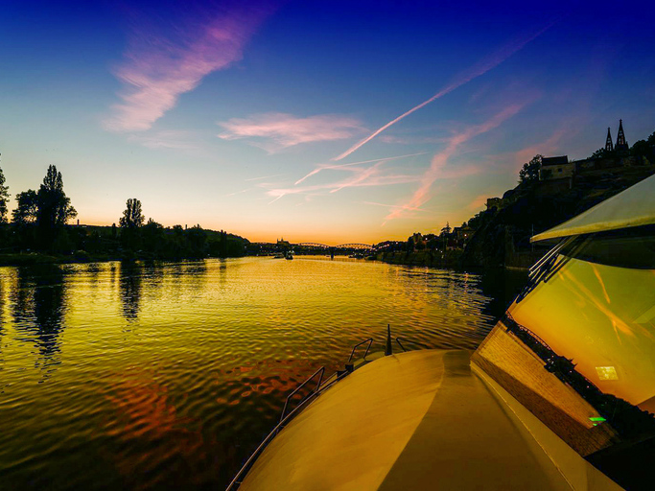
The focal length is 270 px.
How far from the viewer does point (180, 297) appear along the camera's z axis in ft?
118

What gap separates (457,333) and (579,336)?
19214mm

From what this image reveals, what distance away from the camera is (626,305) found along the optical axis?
114 inches

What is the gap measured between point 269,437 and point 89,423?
781 centimetres

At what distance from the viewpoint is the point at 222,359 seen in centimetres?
1493

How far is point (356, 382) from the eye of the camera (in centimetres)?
634

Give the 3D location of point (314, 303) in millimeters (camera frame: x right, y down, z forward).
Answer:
(-1454, 6838, 32165)

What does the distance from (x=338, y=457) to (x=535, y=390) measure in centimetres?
260

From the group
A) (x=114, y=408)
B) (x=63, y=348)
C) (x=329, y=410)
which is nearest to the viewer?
(x=329, y=410)

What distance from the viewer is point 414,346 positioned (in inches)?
675

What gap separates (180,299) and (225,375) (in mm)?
25374

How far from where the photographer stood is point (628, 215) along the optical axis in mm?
2750

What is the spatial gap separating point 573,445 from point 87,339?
24625 millimetres

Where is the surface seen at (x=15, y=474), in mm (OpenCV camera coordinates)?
(-7832, 5791, 7412)

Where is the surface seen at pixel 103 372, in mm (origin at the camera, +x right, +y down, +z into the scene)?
(-10421, 5965, 13475)

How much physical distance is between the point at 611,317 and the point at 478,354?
2.16m

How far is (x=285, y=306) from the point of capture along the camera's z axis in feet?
99.3

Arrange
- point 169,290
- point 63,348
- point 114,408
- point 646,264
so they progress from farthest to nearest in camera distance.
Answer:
point 169,290 > point 63,348 > point 114,408 > point 646,264

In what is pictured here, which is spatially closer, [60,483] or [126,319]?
[60,483]

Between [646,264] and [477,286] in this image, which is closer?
[646,264]

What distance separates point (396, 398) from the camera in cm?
444

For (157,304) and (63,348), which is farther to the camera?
(157,304)

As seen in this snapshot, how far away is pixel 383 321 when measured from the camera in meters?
23.8
